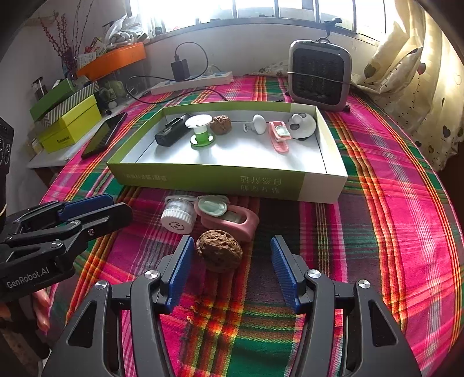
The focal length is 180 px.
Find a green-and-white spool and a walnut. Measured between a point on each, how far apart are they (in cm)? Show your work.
Green-and-white spool: at (200, 130), depth ≈ 20.9 cm
Walnut: at (221, 124), depth ≈ 21.7 cm
Gap in the image plane ≈ 2.8 cm
Depth gap = 21.7 - 20.9 = 0.8 cm
Total distance = √(gap in the image plane² + depth gap²) = √(2.8² + 0.8²) = 2.9 cm
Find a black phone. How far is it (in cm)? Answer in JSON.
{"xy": [104, 135], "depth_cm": 29.5}
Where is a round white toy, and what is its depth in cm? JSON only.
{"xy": [302, 126], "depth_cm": 20.3}
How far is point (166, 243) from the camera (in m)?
0.139
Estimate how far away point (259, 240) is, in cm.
13.4
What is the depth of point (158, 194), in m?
0.177
